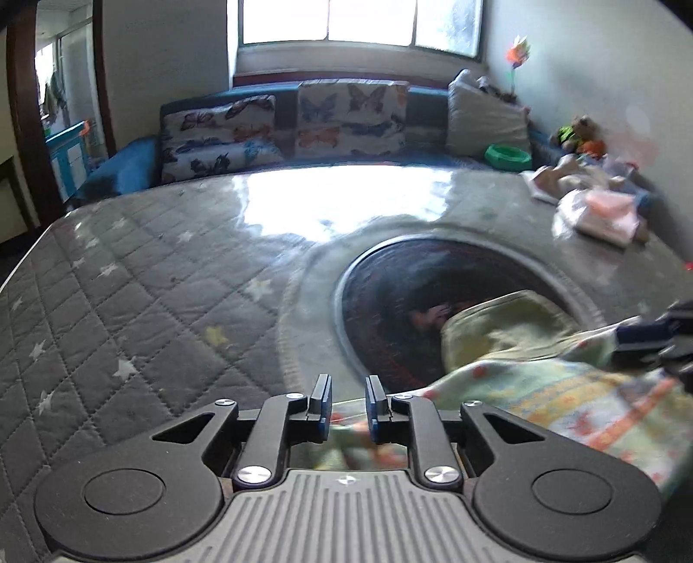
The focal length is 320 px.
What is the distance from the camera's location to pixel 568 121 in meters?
1.52

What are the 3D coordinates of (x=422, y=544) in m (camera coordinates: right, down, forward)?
(0.012, 0.039, 0.040)

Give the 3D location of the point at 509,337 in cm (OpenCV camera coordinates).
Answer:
(12.2, 2.5, 22.1)

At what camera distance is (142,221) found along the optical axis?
35.9 cm

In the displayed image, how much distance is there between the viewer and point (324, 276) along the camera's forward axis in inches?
11.22

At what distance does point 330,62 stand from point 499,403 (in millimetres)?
2525

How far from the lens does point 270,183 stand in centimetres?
44.0

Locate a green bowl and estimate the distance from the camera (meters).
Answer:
[509, 156], 1.561 meters

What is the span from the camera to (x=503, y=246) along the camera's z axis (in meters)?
0.34

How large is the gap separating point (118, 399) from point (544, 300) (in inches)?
14.78

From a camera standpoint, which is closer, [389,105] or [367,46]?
[389,105]

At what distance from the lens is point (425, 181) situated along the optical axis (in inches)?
18.57

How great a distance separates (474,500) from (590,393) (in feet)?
0.59

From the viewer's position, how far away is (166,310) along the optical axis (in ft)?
0.80

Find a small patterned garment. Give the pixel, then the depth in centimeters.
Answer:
(563, 407), 15.9 centimeters

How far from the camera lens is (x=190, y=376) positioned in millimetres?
200

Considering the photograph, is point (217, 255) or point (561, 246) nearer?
point (217, 255)

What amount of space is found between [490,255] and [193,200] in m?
0.40

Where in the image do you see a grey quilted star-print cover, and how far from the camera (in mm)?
[130, 312], 240 mm

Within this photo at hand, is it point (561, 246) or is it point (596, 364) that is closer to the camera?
point (596, 364)
